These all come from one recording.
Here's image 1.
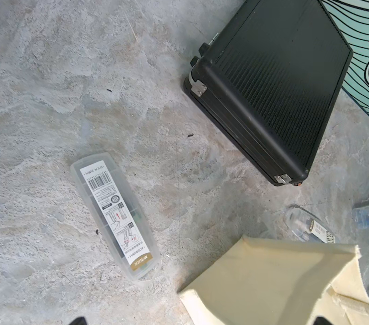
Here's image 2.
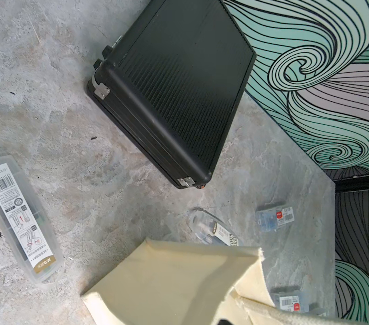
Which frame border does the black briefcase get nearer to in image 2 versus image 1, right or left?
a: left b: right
a
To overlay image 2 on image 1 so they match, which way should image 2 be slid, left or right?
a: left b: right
b
